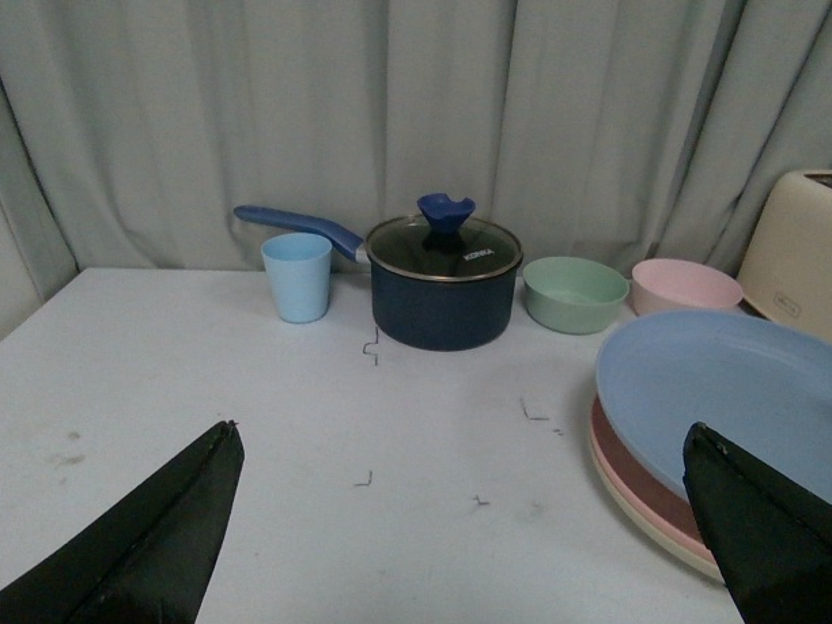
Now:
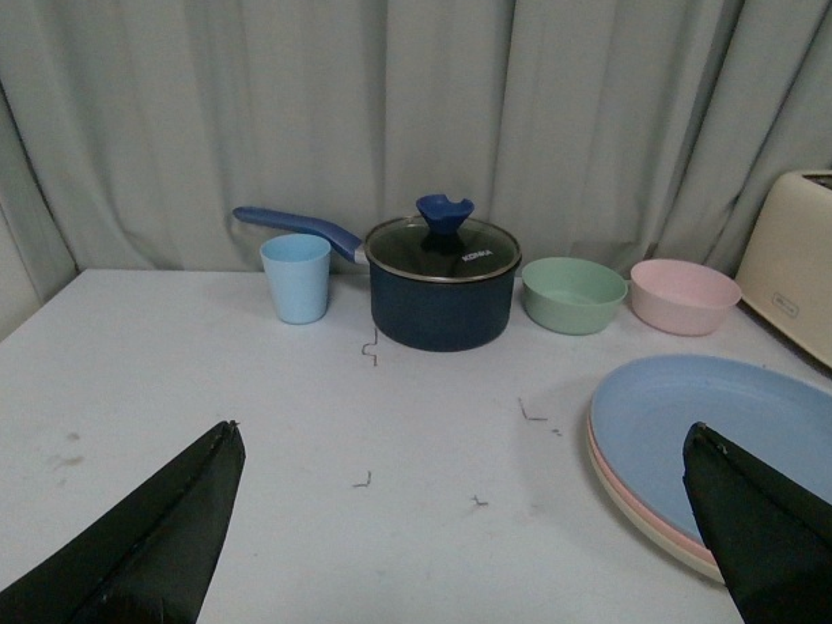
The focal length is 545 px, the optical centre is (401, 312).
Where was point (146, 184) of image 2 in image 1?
[146, 182]
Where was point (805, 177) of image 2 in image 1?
[807, 176]
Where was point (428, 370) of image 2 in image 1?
[430, 369]
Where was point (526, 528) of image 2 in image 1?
[528, 527]
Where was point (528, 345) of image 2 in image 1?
[529, 345]
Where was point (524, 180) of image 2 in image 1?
[525, 179]
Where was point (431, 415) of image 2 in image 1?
[432, 414]
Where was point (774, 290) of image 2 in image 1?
[775, 290]
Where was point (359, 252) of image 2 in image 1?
[360, 251]
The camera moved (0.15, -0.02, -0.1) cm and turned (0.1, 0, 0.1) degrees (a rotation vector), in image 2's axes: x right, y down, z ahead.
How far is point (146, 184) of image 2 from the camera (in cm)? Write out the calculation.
Match in image 1: (146, 182)
Lens distortion: small
Corrected for the turn = (146, 182) rotated by (-0.1, 0, -0.1) degrees = (146, 183)
Parallax in y = 183 - 184 = -1 px, too small to triangulate
Depth by eye ≈ 63.3 cm
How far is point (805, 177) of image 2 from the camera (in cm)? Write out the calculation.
Match in image 1: (807, 176)
Lens distortion: small
Corrected for the turn = (807, 176) rotated by (-0.1, 0, -0.1) degrees = (807, 176)
Parallax in x = 807 - 805 = 2 px, too small to triangulate
Depth by eye ≈ 59.6 cm
